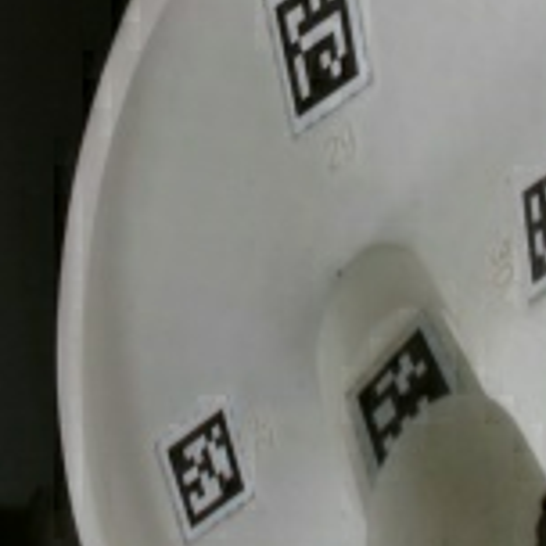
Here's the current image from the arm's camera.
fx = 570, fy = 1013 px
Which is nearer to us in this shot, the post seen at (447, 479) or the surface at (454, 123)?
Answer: The post seen at (447, 479), I think.
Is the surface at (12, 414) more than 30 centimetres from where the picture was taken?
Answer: no
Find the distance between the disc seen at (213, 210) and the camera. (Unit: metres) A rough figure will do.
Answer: About 0.17 metres.
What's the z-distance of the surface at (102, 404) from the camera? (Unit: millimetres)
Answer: Roughly 175 millimetres.
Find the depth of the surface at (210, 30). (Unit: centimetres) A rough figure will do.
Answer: About 16 centimetres from the camera.
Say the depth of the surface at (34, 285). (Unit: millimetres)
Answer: I'd estimate 171 millimetres.
